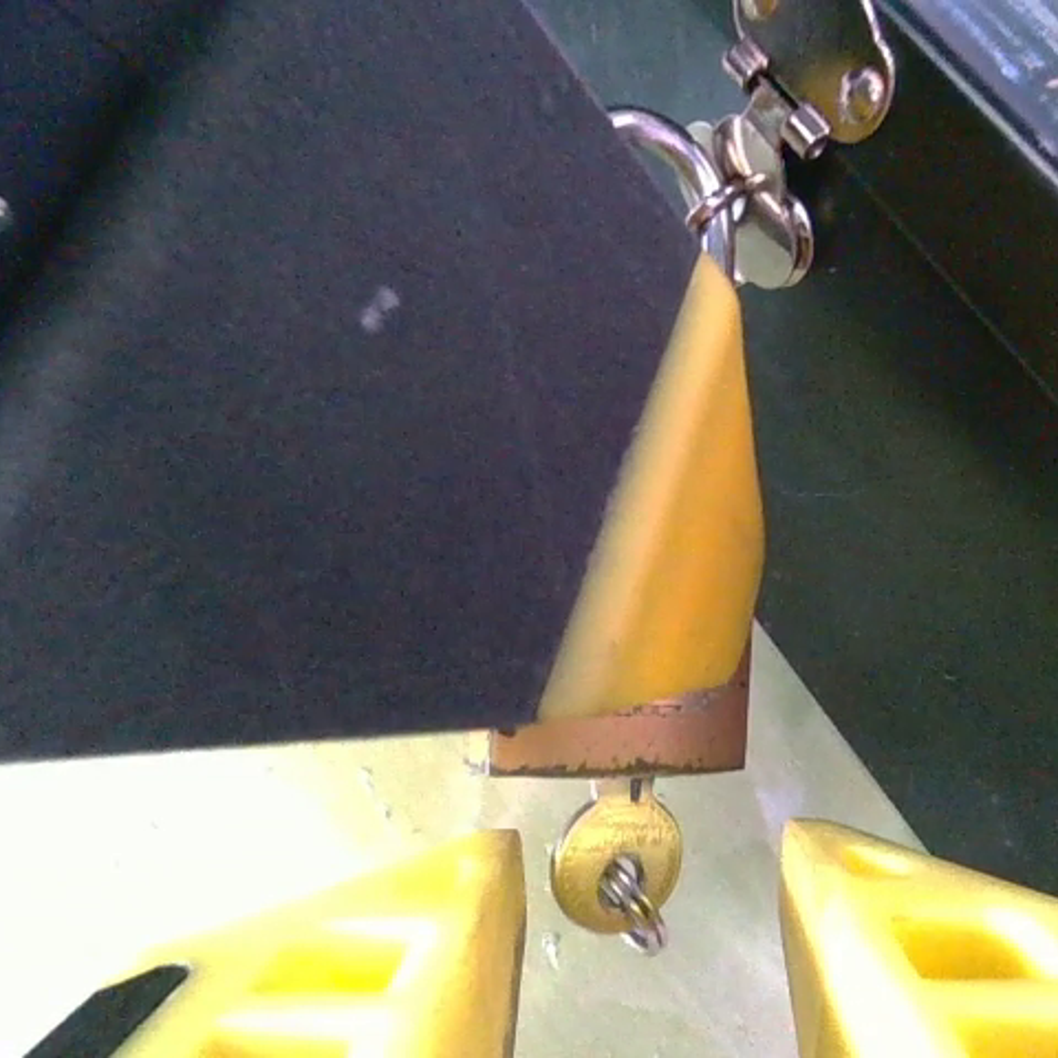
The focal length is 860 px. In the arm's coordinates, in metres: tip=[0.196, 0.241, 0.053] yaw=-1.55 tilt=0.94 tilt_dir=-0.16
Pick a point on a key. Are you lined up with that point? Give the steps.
Key: at (618, 858)
Going straight down, the gripper lands at: (652, 866)
Offset right in the picture: about -0.004 m
Offset up in the picture: about 0.000 m
Picture right, in the arm's axes = (cos(yaw), sin(yaw)) = (cos(-1.55), sin(-1.55)) = (0.021, -1.000)
Picture up, in the arm's axes = (-sin(yaw), cos(yaw)) = (1.000, 0.021)
Move = offset right * picture right + offset up * picture up = -0.004 * (0.021, -1.000) + 0.000 * (1.000, 0.021) = (0.000, 0.004) m
Target = tip + move = (0.196, 0.241) + (0.000, 0.004) = (0.196, 0.245) m
Length of the move = sqrt(0.000^2 + 0.004^2) = 0.004 m
Lined up (within 0.02 m)? 0.004 < 0.02, so yes
